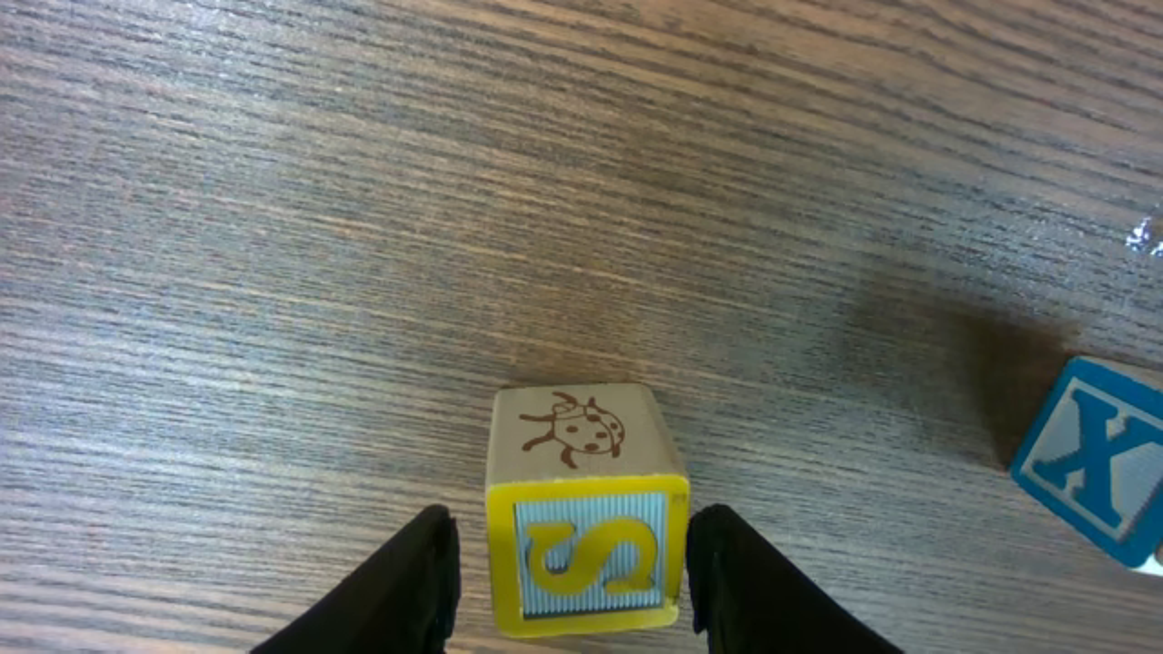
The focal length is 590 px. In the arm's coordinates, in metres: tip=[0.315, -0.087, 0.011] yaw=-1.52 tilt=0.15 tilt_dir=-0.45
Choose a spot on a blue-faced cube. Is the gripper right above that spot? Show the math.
Blue-faced cube: pixel (1087, 464)
Going straight down, the gripper lands at: (577, 537)
Error right in the image ≈ 0.100 m
Error up in the image ≈ 0.003 m
Image right, in the arm's axes = (cos(yaw), sin(yaw)) = (cos(-1.52), sin(-1.52)) = (0.051, -0.999)
Image up, in the arm's axes = (-sin(yaw), cos(yaw)) = (0.999, 0.051)
Move = error right × image right + error up × image up = 0.100 × (0.051, -0.999) + 0.003 × (0.999, 0.051) = (0.008, -0.100) m
Target = tip + move = (0.315, -0.087) + (0.008, -0.100) = (0.323, -0.187) m
Length of the move = √(0.008² + (-0.100)²) = 0.100 m
Lined up (within 0.02 m)? 0.100 ≥ 0.02, so no
